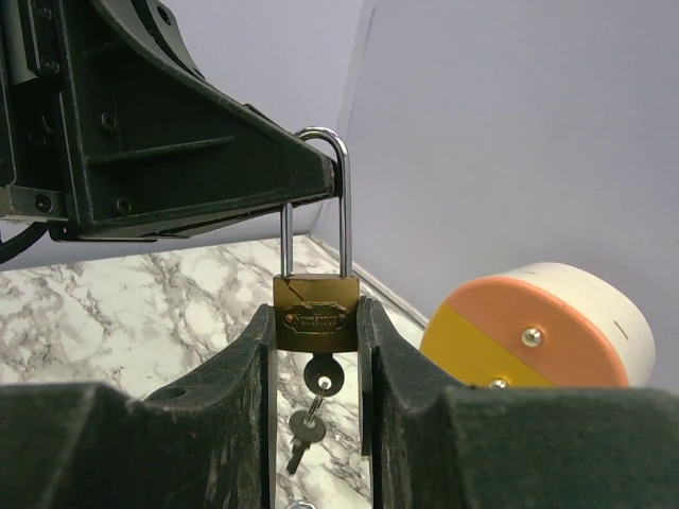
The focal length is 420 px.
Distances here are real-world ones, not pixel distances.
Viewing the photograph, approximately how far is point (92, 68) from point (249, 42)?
2.088 feet

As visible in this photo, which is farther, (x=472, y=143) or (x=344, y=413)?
(x=472, y=143)

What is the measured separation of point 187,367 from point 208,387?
51.0 centimetres

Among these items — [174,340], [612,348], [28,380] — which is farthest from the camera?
[174,340]

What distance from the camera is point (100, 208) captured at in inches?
5.36

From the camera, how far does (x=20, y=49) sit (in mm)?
131

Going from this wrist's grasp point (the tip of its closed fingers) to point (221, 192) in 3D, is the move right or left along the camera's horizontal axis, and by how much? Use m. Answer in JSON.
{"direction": "left", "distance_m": 0.034}

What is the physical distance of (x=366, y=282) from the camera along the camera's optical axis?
2.885ft

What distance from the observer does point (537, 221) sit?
651mm

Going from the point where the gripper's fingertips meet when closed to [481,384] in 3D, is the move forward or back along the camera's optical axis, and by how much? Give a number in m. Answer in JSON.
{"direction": "forward", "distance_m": 0.345}

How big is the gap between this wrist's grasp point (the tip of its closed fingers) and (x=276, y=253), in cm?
73.2

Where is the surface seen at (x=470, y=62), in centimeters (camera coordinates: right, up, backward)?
(21.7, 32.6, -69.6)

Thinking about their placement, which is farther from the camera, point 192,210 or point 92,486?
point 192,210

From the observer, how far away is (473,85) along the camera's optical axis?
2.288 ft

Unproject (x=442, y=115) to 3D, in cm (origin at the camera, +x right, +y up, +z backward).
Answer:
(18.1, 25.3, -74.4)

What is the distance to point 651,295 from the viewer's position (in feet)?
1.823

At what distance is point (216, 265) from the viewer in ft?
2.510

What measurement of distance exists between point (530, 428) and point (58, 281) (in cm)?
71.8

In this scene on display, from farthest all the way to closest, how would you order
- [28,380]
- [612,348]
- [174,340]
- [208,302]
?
[208,302], [174,340], [28,380], [612,348]

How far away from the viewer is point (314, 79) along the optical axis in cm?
81.9

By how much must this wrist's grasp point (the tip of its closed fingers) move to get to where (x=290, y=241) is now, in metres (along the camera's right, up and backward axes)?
(-0.012, 0.024, -0.005)

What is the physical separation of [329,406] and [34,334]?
381mm

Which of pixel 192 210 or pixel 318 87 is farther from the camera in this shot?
pixel 318 87

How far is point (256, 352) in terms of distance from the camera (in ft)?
0.314

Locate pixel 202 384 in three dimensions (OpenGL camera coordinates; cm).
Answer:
(-2.6, -2.4, -7.7)

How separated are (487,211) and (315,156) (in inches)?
24.77

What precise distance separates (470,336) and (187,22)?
600 mm
